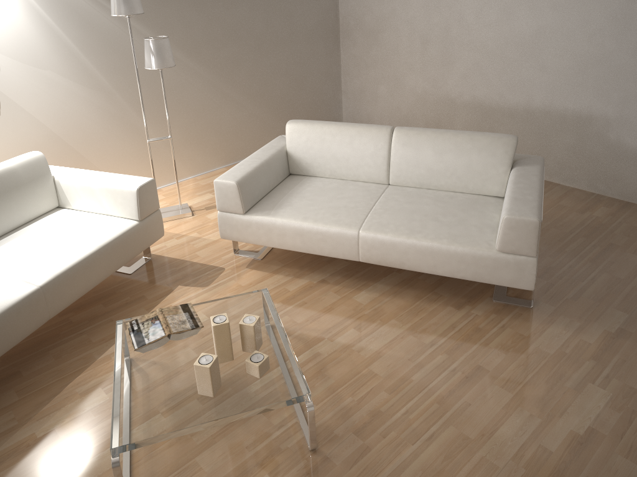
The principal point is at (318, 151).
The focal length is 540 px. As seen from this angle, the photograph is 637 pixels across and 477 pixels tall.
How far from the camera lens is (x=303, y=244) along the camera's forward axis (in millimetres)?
3043

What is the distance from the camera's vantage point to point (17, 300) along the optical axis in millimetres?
2427

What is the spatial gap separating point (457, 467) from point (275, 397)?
2.29ft

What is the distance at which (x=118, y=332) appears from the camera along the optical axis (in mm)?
2381

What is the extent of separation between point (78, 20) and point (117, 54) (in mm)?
363

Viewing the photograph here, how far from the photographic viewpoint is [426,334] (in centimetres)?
265

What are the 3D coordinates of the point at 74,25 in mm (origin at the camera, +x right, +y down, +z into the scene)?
(-1710, -884, 3824)

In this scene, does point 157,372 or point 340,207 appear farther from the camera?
point 340,207

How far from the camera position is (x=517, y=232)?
8.37ft

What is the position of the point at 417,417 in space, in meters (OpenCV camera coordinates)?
(0.39, 1.07, 2.18)

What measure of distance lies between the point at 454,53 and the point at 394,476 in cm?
349

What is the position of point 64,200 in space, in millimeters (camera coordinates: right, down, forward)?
(-1543, 297, 3308)

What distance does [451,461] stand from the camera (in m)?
1.98

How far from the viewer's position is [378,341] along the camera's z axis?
8.59 feet

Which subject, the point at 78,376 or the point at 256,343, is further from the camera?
the point at 78,376

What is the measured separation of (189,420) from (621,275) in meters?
2.44

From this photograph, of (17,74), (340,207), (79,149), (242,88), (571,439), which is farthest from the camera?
(242,88)

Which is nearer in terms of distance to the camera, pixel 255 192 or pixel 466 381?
pixel 466 381

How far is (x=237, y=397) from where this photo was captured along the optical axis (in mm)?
1992

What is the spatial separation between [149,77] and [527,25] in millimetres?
2939

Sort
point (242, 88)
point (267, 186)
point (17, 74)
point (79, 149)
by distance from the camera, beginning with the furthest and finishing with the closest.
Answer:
point (242, 88), point (79, 149), point (17, 74), point (267, 186)

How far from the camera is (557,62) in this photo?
403 centimetres

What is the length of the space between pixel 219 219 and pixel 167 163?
152cm
